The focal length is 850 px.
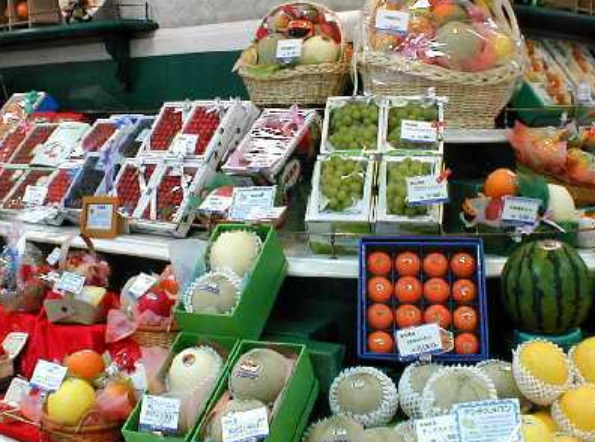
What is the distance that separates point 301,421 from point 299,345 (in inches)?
8.4

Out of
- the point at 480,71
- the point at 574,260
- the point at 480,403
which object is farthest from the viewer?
the point at 480,71

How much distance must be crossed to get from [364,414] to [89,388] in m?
0.81

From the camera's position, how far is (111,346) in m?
2.84

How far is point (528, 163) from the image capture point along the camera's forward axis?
9.95 ft

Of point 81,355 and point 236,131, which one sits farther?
point 236,131

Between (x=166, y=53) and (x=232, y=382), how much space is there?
8.84ft

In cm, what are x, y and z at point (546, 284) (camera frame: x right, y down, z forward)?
(72, 18, 246)

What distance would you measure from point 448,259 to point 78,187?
1.76m

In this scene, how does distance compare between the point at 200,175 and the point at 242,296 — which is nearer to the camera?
the point at 242,296

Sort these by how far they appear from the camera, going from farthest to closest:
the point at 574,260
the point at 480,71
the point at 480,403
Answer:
the point at 480,71 → the point at 574,260 → the point at 480,403

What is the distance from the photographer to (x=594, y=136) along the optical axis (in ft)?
10.6

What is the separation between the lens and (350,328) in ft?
9.09

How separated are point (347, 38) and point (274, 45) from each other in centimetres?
46

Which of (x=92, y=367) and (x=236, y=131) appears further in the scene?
(x=236, y=131)

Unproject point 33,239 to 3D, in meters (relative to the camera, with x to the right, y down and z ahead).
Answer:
(-1.09, 0.08, 3.48)

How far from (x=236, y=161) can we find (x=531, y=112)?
3.94 feet

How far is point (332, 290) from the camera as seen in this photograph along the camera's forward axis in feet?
9.12

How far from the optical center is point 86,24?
4612 mm

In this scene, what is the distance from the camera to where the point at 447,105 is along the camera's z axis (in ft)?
10.1

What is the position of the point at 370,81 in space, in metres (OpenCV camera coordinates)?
(0.28, -0.52, 3.18)

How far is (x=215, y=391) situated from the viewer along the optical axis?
7.50 ft

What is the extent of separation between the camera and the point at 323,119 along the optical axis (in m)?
3.21
